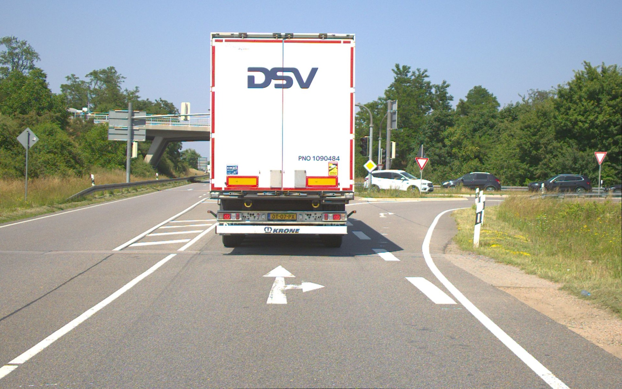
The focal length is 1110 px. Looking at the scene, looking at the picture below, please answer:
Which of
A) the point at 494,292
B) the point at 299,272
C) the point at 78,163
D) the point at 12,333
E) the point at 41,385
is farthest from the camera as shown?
the point at 78,163

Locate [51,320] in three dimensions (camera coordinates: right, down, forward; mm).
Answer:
(-2596, 1301, 11186)

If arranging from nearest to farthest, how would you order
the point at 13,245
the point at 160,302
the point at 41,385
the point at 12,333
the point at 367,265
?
the point at 41,385, the point at 12,333, the point at 160,302, the point at 367,265, the point at 13,245

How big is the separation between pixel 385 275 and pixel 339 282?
1247 mm

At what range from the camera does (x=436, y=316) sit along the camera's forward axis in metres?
11.8

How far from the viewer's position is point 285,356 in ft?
30.3

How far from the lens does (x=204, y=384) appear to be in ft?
26.4

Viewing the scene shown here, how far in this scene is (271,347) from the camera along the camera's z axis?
381 inches

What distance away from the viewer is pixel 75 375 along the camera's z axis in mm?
8274

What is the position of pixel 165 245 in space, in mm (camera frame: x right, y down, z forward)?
(-2889, 1103, 22306)

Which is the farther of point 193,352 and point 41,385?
point 193,352

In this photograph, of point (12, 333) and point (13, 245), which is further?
point (13, 245)

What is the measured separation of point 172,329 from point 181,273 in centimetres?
566

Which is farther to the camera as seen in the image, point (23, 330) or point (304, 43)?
point (304, 43)

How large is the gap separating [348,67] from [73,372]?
1177cm

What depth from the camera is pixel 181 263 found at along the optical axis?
18.1 meters

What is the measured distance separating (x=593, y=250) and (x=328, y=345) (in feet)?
41.4

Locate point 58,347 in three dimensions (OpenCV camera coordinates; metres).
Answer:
(-2.16, 1.34, 9.55)

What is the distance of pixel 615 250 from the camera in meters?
19.7

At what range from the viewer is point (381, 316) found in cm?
1177

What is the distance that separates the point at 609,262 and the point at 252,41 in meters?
7.33

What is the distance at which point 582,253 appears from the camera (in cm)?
2098

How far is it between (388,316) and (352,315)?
0.39 m
